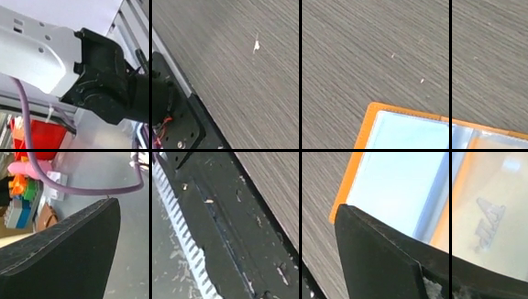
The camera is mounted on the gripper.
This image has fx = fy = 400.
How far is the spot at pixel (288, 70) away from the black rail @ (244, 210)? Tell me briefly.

Just about 0.15 meters.

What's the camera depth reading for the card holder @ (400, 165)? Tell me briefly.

Approximately 0.30 meters.

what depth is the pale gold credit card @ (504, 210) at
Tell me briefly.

Roughly 0.25 meters.

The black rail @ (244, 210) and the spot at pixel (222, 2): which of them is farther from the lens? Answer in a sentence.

The spot at pixel (222, 2) sits farther back.

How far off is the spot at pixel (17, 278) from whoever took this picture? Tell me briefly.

Somewhere near 0.08 meters.

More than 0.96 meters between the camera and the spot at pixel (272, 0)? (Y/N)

N

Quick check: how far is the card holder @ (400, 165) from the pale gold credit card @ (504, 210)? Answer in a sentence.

They're about 0.07 meters apart.

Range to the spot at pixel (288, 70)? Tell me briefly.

About 0.40 meters from the camera.

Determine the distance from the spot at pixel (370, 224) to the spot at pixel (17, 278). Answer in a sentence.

The distance is about 0.09 meters.

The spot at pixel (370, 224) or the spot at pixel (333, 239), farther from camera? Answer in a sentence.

The spot at pixel (333, 239) is deeper.

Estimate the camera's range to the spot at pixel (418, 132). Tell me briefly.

About 0.29 meters.

